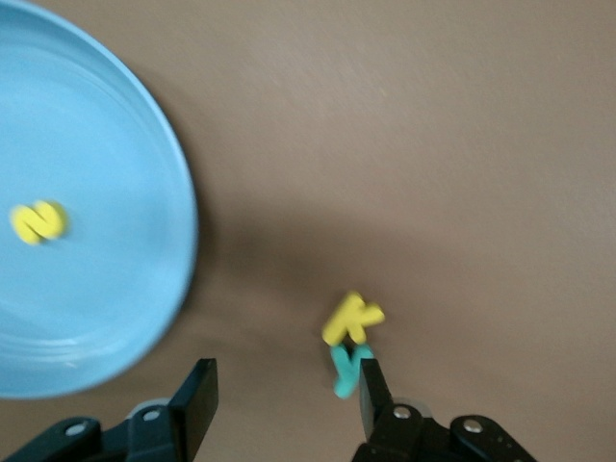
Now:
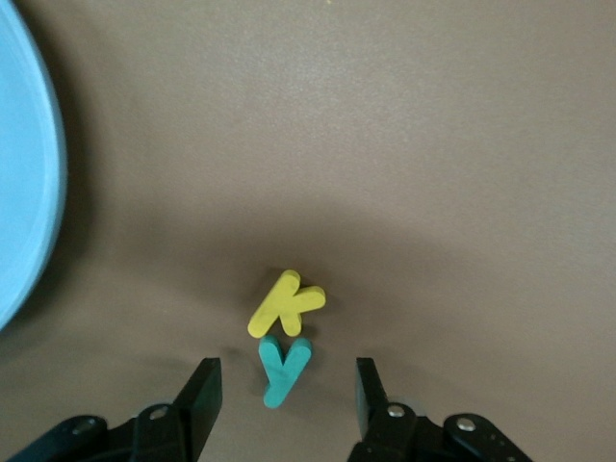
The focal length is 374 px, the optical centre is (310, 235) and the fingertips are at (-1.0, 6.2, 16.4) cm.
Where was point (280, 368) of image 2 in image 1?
[348, 367]
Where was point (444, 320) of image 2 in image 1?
[473, 325]
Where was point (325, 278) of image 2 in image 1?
[381, 297]
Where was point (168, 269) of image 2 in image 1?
[262, 292]
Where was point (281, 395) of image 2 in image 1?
[350, 387]
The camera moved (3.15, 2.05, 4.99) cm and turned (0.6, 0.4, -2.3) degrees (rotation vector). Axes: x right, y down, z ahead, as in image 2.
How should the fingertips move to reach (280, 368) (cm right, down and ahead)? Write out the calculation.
Same point in image 1: (348, 367)
Lens distortion: small
Corrected for the turn = (348, 367) rotated by (-0.6, -0.4, 2.3) degrees = (340, 373)
Shift in x = 340 − 280 = 60 px
Pixels from centre = 340 − 310 = 30 px
Depth = (focal length × move right − pixels from centre × move ahead) ÷ shift = (374 × 3.15 − 30 × 4.99) ÷ 60 = (1178.1 − 149.7) ÷ 60 = 1028.4 ÷ 60 = 17.1 cm
Right of the camera = (x − centre x) × depth ÷ focal length = (280 − 310) × 17.1 ÷ 374 = -1.4 cm
Down from the camera = (y − centre y) × depth ÷ focal length = (368 − 235) × 17.1 ÷ 374 = 6.1 cm
Offset = (right, down, depth) − fingertips = (-1.4, 6.1, 17.1) − (-1.0, 6.2, 16.4) = (-0.4, -0.1, 0.7) cm
Between the fingers? maybe
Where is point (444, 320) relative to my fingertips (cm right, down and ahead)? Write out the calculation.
Same point in image 1: (473, 325)
Lens distortion: small
Corrected for the turn = (473, 325) rotated by (-0.6, -0.4, 2.3) degrees = (467, 335)
Shift in x = 467 − 444 = 23 px
Pixels from centre = 467 − 310 = 157 px
Depth = (focal length × move right − pixels from centre × move ahead) ÷ shift = (374 × 3.15 − 157 × 4.99) ÷ 23 = (1178.1 − 783.43) ÷ 23 = 394.67 ÷ 23 = 17.2 cm
Right of the camera = (x − centre x) × depth ÷ focal length = (444 − 310) × 17.2 ÷ 374 = 6.2 cm
Down from the camera = (y − centre y) × depth ÷ focal length = (320 − 235) × 17.2 ÷ 374 = 3.9 cm
Offset = (right, down, depth) − fingertips = (6.2, 3.9, 17.2) − (-1.0, 6.2, 16.4) = (7.2, -2.3, 0.8) cm
Between the fingers? no
